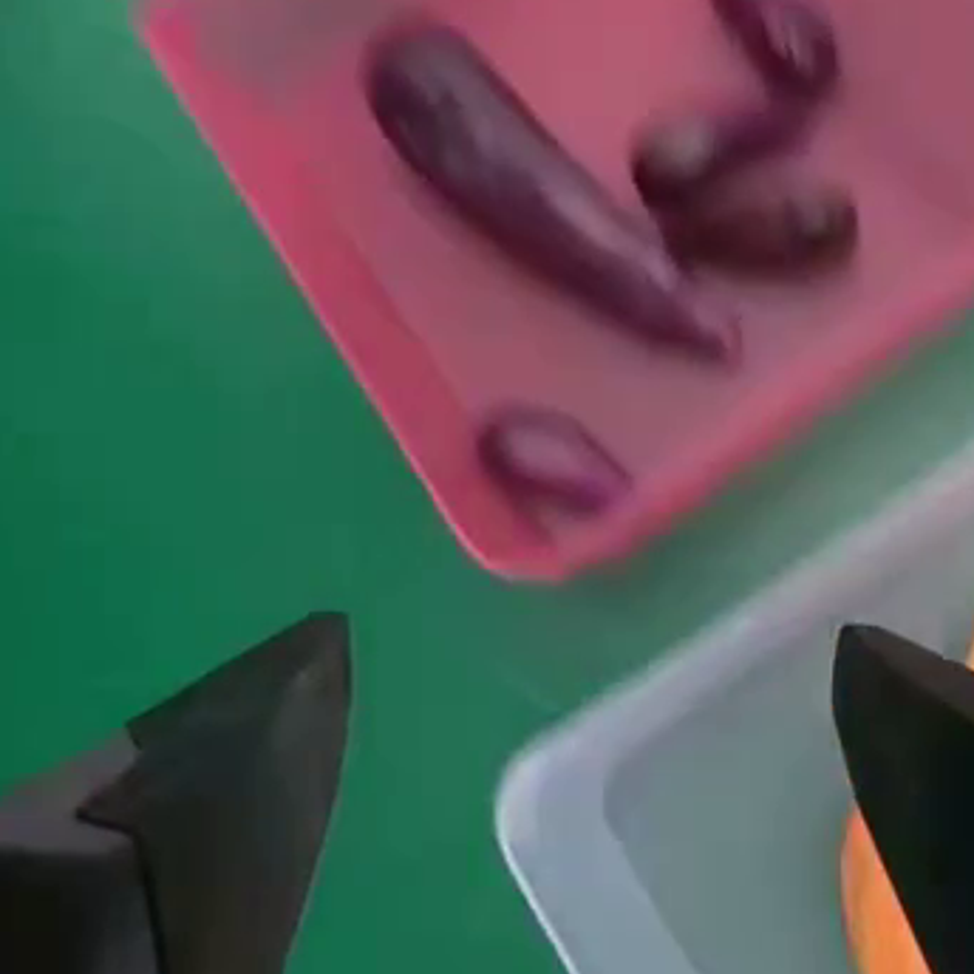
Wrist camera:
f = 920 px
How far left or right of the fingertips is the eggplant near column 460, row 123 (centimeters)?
Probably 2.9 cm left.
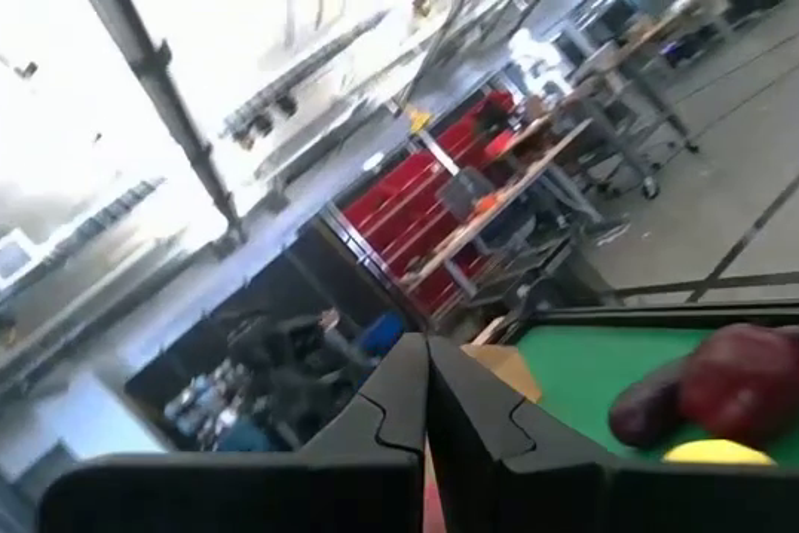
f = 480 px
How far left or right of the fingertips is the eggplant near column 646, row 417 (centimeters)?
Probably 20.1 cm right.
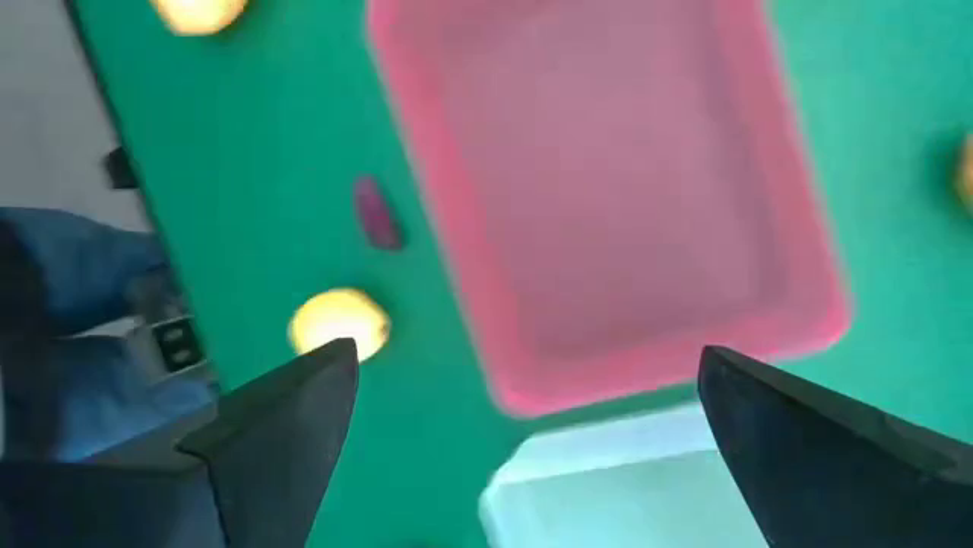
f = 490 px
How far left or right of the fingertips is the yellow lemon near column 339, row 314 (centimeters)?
Probably 11.1 cm left.
